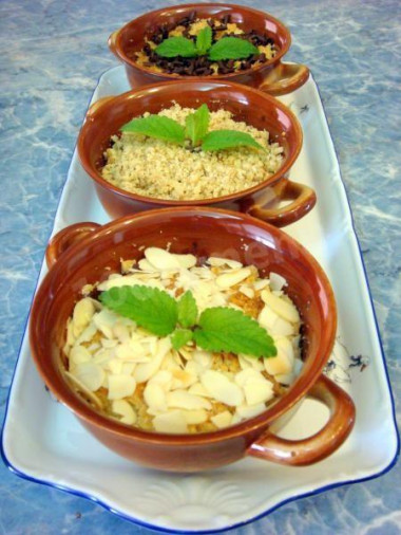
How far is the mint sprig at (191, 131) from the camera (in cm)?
33.4
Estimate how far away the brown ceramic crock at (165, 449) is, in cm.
24.0
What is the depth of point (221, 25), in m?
0.430
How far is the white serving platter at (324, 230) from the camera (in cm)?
23.2
